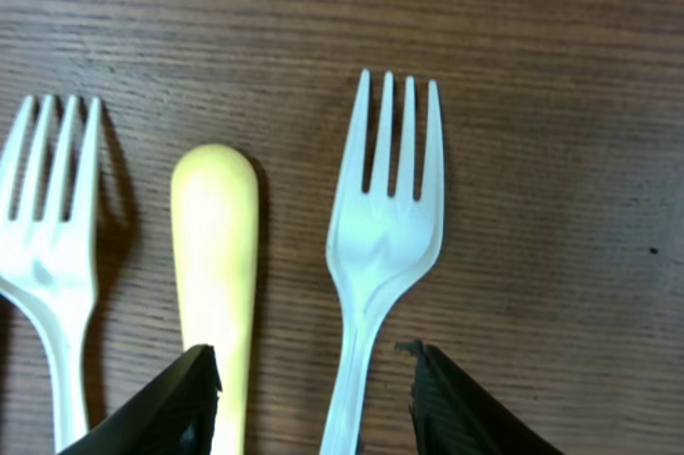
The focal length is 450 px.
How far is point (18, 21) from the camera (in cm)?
11.3
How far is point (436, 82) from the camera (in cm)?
11.7
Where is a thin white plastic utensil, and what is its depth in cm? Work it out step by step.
Location: (384, 233)
Edge pixels: (327, 258), (423, 276)
Size in the image = sqrt((423 - 327)**2 + (276 - 258)**2) = 98 px
Physical size ~ 2.6 cm
Depth = focal length * physical size / size in the image = 450 * 2.6 / 98 = 11.9 cm
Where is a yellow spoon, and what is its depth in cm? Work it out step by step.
Location: (215, 217)
Edge pixels: (179, 300), (252, 300)
Size in the image = 252 - 179 = 73 px
Physical size ~ 1.9 cm
Depth = focal length * physical size / size in the image = 450 * 1.9 / 73 = 11.7 cm
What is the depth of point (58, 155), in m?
0.113
